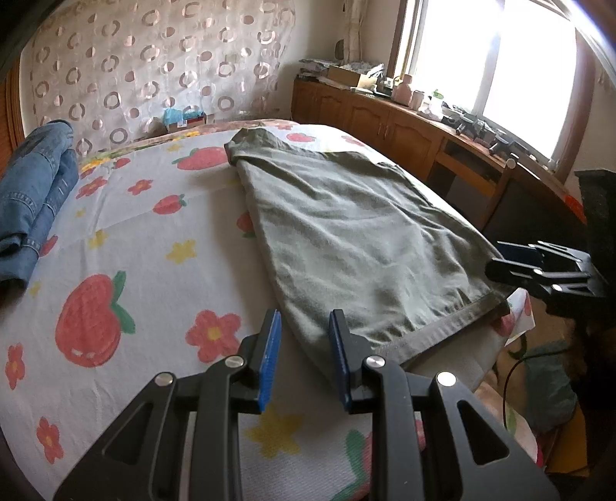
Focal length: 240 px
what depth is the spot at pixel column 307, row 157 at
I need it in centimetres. 28.8
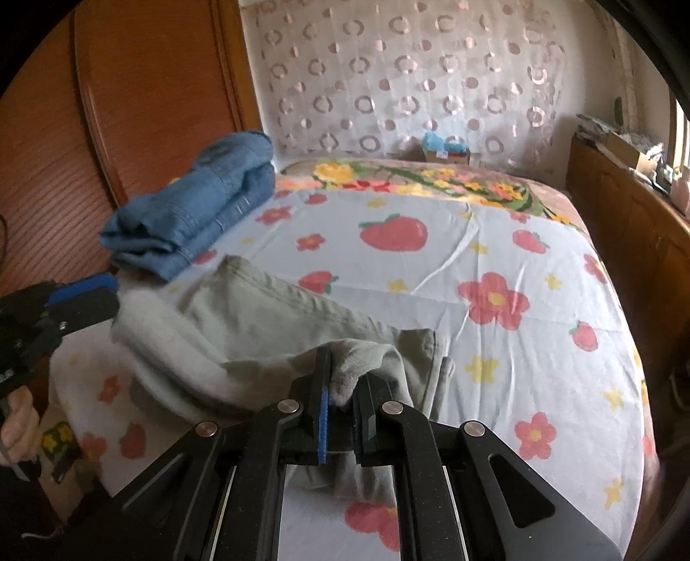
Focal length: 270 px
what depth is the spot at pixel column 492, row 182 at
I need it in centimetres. 100.9
